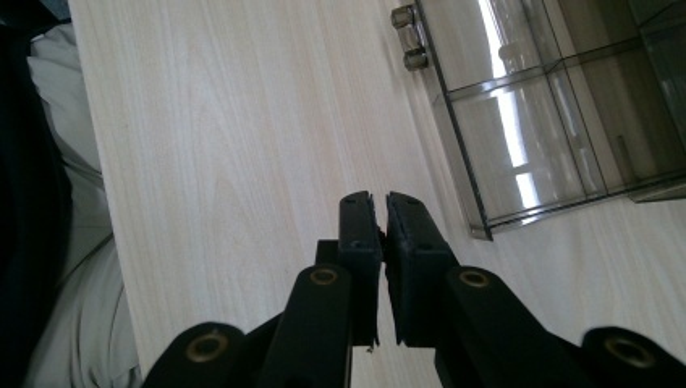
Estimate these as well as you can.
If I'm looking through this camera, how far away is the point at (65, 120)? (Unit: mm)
299mm
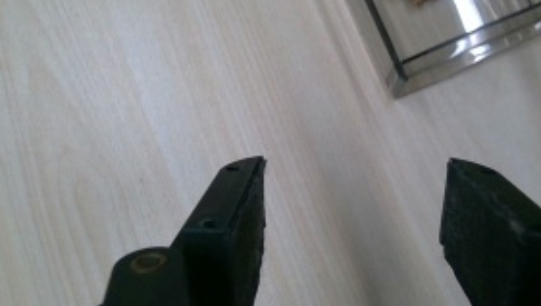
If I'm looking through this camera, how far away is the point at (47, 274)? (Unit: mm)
175mm
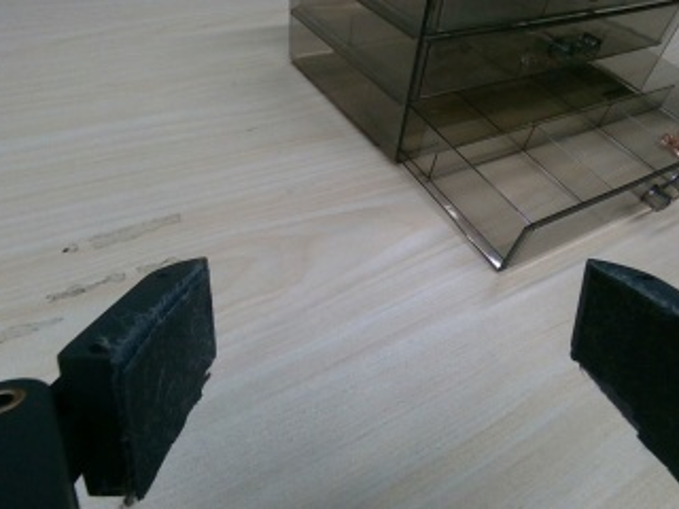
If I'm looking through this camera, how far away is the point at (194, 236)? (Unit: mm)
213mm
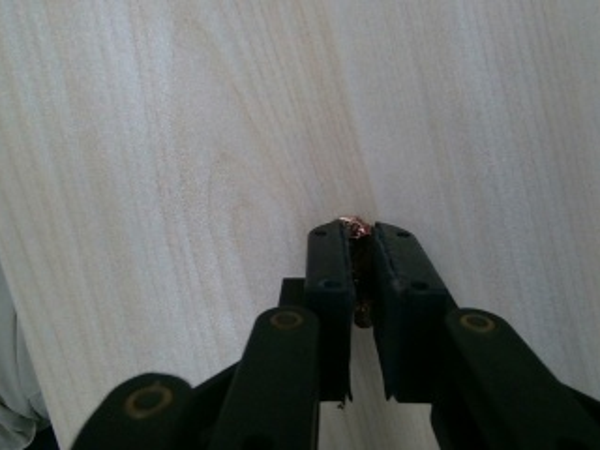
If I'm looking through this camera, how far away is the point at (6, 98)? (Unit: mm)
113mm
